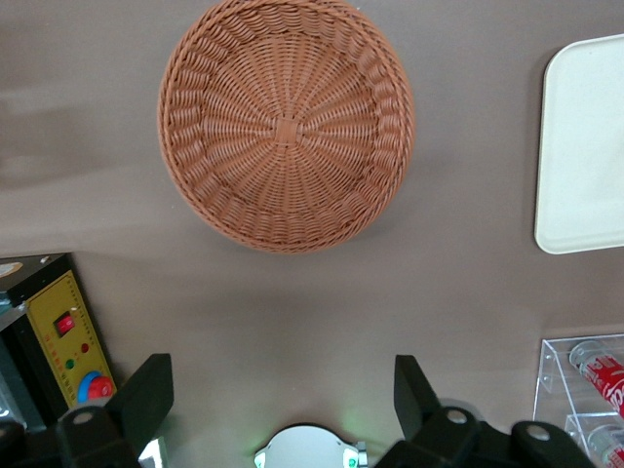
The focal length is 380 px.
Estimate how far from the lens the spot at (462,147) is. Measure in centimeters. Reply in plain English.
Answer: Maybe 48.1 centimetres.
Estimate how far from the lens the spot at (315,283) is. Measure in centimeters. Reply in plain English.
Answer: Maybe 56.0 centimetres.
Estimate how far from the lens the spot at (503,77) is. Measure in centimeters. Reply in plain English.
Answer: Maybe 44.9 centimetres.
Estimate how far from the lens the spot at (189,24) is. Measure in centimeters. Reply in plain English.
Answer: Maybe 44.0 centimetres.
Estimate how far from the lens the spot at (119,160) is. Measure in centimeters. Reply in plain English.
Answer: Maybe 50.2 centimetres.
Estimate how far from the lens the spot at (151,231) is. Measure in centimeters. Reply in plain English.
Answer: Maybe 53.9 centimetres.
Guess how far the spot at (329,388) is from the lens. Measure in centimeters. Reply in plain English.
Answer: Close to 63.3 centimetres.
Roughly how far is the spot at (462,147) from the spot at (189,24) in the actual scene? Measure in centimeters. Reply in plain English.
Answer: roughly 36.3 centimetres
